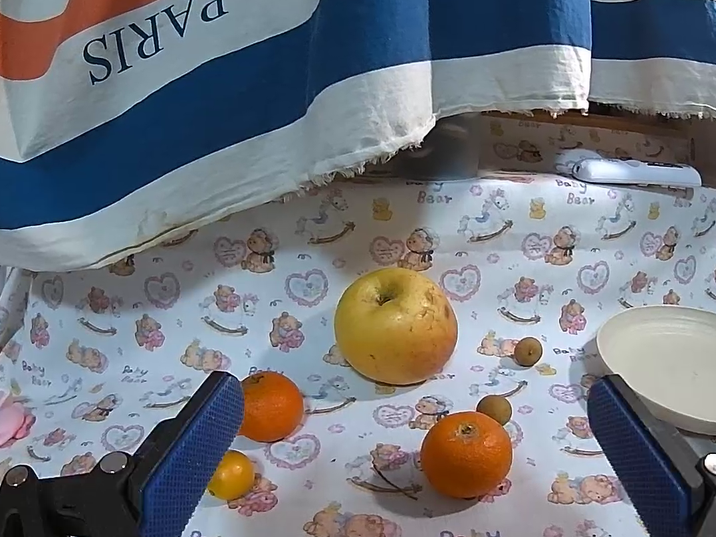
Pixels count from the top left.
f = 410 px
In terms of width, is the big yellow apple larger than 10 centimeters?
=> no
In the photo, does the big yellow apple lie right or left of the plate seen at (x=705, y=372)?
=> left
